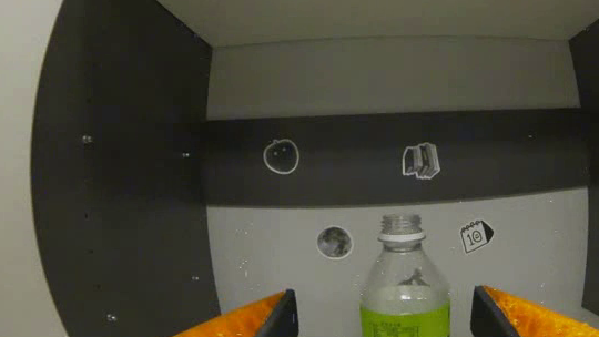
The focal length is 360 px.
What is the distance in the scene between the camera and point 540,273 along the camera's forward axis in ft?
1.134

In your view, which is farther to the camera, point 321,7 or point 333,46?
point 333,46

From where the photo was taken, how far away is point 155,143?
0.317m

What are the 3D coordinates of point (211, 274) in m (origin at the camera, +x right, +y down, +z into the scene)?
(-0.113, 0.147, 0.413)

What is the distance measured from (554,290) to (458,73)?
1.120 feet

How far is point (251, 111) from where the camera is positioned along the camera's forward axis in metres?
0.408

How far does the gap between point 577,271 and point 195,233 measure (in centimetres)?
47.2

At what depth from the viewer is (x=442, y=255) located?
0.367 meters

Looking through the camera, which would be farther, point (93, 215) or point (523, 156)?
point (523, 156)

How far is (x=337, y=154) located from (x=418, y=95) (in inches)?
4.70

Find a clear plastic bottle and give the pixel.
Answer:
(405, 332)

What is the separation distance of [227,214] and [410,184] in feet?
0.698

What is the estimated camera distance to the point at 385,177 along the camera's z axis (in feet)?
1.242

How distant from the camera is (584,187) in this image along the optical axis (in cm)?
33.8

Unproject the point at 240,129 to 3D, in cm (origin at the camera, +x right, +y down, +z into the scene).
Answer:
(-7.0, -5.0, 40.6)

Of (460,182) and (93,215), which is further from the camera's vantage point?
(460,182)

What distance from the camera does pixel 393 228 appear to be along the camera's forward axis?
204 millimetres

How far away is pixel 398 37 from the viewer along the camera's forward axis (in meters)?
0.381
